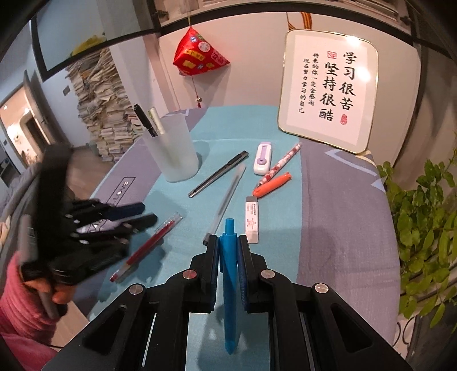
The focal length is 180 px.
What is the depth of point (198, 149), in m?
0.35
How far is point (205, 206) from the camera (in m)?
0.25
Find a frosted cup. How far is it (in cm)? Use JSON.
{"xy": [174, 154], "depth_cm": 25.6}
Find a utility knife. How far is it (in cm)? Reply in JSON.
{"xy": [218, 174], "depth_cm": 28.4}
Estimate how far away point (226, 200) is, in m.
0.25
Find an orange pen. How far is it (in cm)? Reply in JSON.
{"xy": [272, 185], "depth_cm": 24.3}
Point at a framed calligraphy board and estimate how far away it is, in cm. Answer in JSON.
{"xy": [328, 88], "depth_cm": 24.6}
